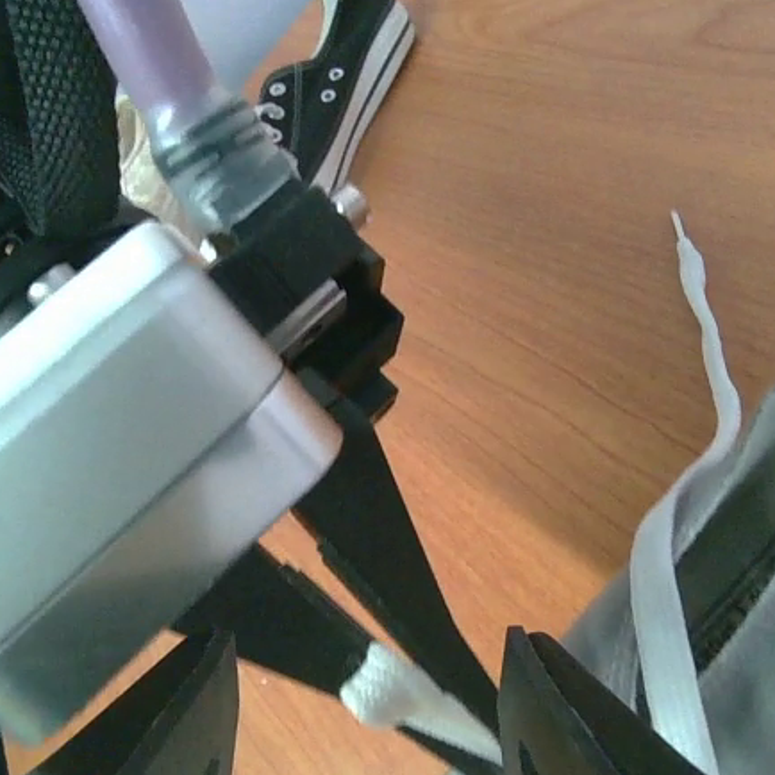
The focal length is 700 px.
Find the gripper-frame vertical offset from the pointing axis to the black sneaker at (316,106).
up by 6.1 cm
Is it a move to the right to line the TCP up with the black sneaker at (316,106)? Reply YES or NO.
NO
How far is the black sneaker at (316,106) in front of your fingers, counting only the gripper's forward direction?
40.2 cm
